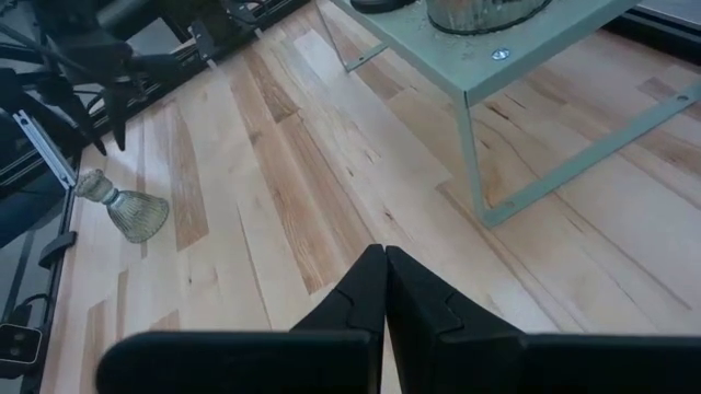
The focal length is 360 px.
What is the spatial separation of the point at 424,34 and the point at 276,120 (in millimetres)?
311

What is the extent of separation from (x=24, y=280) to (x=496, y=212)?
24.44 inches

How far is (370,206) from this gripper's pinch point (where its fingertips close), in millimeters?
245

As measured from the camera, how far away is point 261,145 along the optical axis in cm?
47.9

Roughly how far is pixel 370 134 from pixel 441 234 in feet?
0.518

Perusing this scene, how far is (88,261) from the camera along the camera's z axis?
0.473 metres

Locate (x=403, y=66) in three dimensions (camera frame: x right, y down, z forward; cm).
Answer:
(6.8, -17.3, 46.0)

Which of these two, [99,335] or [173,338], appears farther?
[99,335]

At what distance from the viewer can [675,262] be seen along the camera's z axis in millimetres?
237

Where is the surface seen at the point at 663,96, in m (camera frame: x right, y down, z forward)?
(0.270, -0.089, 0.306)

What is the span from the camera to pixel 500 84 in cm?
18.8

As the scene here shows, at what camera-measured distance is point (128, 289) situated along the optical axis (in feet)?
1.362

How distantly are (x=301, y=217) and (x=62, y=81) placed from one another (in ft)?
0.972

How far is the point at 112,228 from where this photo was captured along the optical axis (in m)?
0.497

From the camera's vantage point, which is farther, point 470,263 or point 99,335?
point 99,335

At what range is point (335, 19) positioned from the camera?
1.965 ft

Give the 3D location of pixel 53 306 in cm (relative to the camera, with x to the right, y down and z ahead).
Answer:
(-37.7, 13.6, 44.5)

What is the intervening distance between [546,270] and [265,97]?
17.40 inches

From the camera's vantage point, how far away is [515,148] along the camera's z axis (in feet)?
1.085

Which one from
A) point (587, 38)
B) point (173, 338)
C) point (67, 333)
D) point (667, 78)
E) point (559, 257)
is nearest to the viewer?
point (173, 338)

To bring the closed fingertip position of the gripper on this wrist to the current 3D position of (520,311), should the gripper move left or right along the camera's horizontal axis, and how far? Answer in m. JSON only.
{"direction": "right", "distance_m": 0.111}

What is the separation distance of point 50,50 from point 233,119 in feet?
0.742

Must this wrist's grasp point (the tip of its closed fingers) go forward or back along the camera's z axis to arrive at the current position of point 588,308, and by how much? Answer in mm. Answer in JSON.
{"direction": "forward", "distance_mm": 130}

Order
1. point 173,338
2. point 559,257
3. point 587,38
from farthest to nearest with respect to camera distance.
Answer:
point 587,38 > point 559,257 > point 173,338

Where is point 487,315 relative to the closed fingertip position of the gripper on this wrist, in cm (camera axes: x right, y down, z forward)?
(1.4, 0.2, -4.6)

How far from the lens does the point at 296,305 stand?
0.322m

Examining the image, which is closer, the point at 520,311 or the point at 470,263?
the point at 520,311
